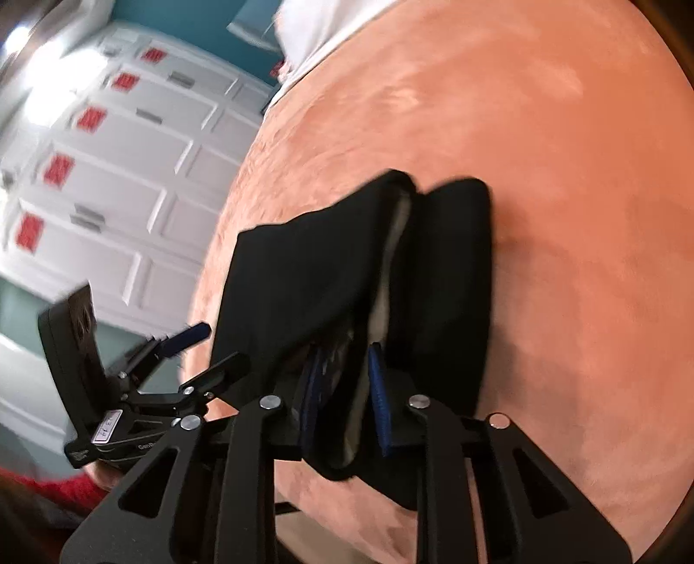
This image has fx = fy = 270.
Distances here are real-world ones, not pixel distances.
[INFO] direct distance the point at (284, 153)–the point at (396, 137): 15 in
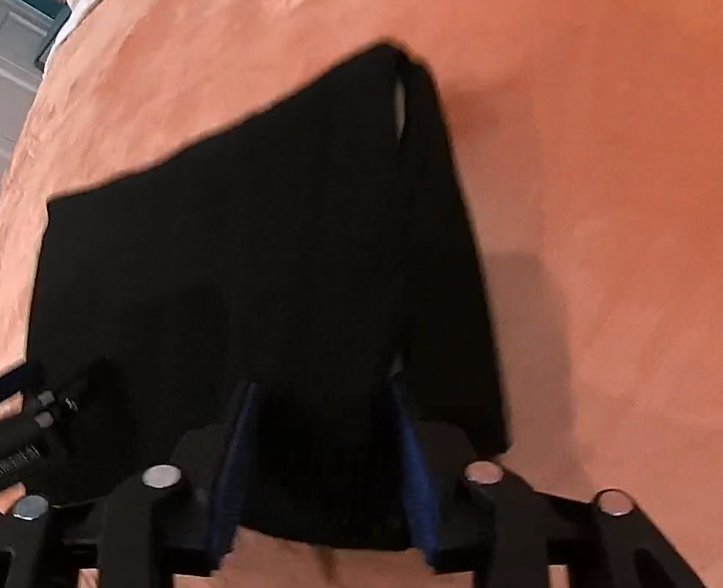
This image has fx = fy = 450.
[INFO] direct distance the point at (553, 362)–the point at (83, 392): 9 in
